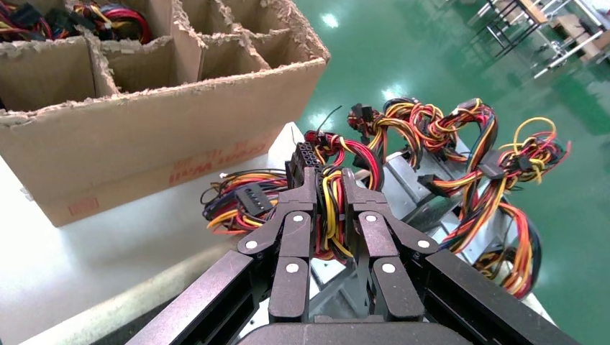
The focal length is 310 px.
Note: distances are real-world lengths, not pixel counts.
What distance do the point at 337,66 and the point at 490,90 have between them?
1.427 metres

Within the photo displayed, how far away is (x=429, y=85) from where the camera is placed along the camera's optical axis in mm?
2248

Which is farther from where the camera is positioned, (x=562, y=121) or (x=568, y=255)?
(x=562, y=121)

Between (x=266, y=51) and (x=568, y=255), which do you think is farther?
(x=568, y=255)

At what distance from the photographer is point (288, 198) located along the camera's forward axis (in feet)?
0.417

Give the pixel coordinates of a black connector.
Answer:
[306, 158]

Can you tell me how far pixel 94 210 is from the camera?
0.448 m

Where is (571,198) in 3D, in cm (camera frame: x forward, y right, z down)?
(213.2, 181.3, 15.2)

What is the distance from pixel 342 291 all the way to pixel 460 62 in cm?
271.3

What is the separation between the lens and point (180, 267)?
0.308m

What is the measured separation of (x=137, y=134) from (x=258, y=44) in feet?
0.710

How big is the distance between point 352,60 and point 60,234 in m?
1.914

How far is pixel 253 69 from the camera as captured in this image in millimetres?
426

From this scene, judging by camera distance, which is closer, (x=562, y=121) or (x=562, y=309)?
(x=562, y=309)

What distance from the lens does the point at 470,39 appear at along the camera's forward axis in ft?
9.224

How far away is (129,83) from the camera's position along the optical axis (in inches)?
15.22

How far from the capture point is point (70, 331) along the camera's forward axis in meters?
0.249

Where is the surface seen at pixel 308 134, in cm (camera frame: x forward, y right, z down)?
(43.2, 0.2, -5.8)
